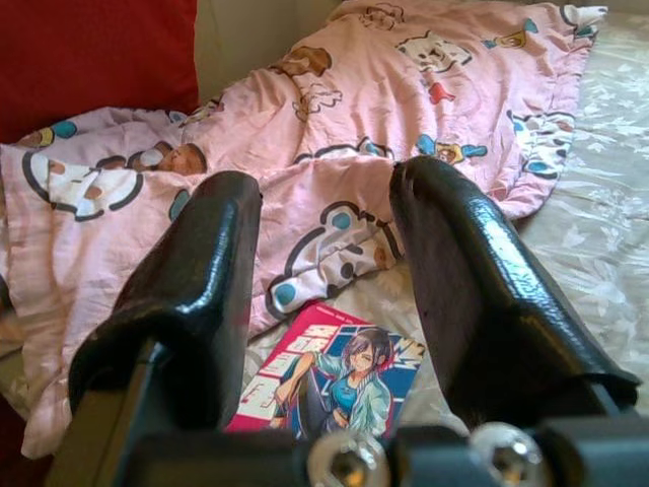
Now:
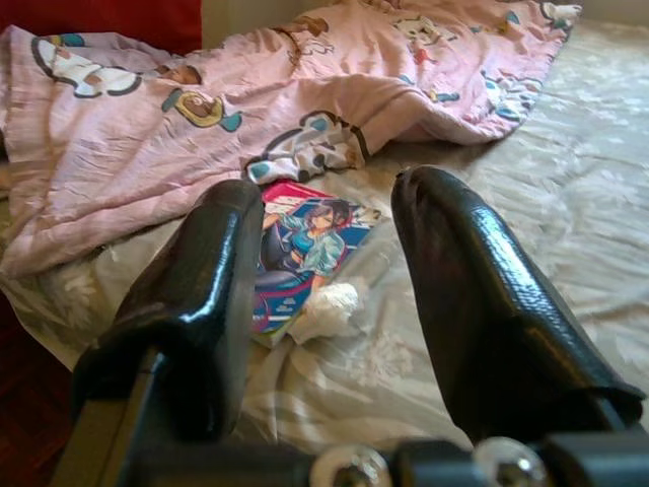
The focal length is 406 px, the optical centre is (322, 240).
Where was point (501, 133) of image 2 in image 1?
[540, 201]
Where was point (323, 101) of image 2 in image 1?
[344, 191]
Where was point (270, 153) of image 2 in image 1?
[293, 268]
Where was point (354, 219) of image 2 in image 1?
[396, 356]
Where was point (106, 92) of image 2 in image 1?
[108, 208]
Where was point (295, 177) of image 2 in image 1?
[324, 295]
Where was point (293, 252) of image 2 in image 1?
[336, 411]
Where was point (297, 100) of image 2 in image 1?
[314, 190]
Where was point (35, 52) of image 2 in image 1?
[28, 174]
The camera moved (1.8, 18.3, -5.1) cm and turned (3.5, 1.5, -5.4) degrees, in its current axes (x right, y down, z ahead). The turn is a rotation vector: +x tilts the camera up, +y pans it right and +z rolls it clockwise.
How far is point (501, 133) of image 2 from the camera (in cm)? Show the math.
Same point in image 1: (540, 201)
Lens distortion: small
Without the rotation = (540, 201) rotated by (-3.5, -1.5, 5.4) degrees = (527, 246)
Parallax in y = 246 − 133 = 113 px
Pixels from centre = 246 − 240 = 6 px
Depth = (focal length × move down − pixels from centre × move ahead) ÷ parallax = (406 × 18.3 − 6 × (-5.1)) ÷ 113 = (7429.8 − (-30.6)) ÷ 113 = 7460.4 ÷ 113 = 66.0 cm
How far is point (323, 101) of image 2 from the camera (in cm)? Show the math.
Same point in image 1: (344, 191)
Lens distortion: small
Without the rotation = (344, 191) rotated by (-3.5, -1.5, 5.4) degrees = (337, 218)
Parallax in y = 218 − 101 = 117 px
Pixels from centre = 218 − 240 = -22 px
Depth = (focal length × move down − pixels from centre × move ahead) ÷ parallax = (406 × 18.3 − (-22) × (-5.1)) ÷ 117 = (7429.8 − 112.2) ÷ 117 = 7317.6 ÷ 117 = 62.5 cm
